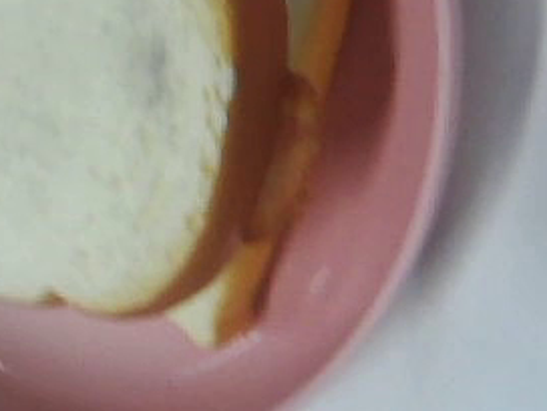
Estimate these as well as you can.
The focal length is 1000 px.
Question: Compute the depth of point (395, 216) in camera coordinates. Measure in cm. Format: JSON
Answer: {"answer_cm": 22.3}

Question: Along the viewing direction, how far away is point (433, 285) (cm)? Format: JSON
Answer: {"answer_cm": 24.3}

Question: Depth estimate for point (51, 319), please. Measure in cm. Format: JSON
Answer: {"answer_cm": 28.3}

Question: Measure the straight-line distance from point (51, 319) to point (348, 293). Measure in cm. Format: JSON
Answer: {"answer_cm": 9.1}

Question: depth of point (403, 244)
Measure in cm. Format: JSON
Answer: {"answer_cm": 21.1}

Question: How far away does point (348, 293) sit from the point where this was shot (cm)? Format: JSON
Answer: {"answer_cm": 23.9}

